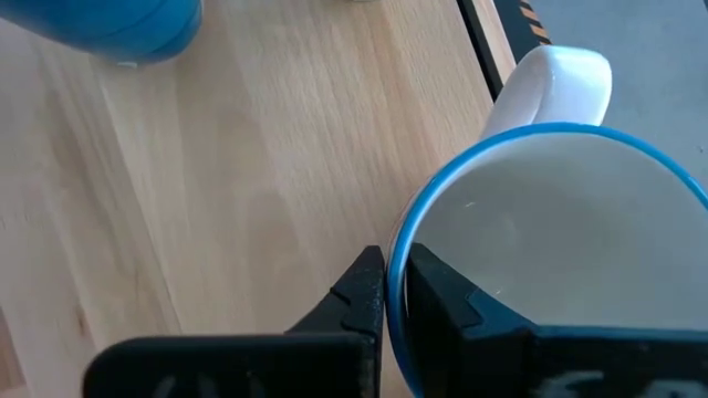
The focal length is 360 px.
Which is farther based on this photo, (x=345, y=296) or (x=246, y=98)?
(x=246, y=98)

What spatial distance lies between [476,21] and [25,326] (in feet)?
1.091

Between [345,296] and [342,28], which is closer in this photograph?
[345,296]

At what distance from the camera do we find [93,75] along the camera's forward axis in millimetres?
225

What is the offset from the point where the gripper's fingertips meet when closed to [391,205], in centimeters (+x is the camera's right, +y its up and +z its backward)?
(0.6, 1.5, -8.1)

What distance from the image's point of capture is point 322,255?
0.613 feet

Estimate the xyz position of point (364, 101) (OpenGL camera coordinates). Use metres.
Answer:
(0.002, 0.052, -0.191)

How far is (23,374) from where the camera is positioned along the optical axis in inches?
8.53

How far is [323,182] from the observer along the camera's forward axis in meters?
0.188

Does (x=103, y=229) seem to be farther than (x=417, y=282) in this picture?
Yes

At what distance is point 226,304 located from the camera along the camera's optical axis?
18.3 cm

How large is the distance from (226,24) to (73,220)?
0.155 m

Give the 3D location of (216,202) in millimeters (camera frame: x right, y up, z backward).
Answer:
(-74, -2, -184)

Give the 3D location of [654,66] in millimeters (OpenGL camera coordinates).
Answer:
(937, 423, -1136)

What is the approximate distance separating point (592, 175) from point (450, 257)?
0.051m

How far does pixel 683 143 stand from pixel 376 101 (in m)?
1.392

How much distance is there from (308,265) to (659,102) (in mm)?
1404

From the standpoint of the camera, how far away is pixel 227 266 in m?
0.183

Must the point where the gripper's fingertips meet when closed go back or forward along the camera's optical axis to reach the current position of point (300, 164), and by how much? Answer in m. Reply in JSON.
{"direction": "forward", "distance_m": 0.078}

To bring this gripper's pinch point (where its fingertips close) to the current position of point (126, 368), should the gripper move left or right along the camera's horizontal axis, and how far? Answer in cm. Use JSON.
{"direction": "left", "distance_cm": 3.4}

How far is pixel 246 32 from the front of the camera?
18.7 cm

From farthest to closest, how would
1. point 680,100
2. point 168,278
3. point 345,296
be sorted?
1. point 680,100
2. point 168,278
3. point 345,296

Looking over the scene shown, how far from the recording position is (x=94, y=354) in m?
0.220

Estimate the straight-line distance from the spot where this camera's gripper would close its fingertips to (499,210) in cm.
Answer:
4.3

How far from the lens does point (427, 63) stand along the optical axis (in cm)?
19.4

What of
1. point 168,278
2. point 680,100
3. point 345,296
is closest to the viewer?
point 345,296

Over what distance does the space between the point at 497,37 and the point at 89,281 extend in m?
0.303
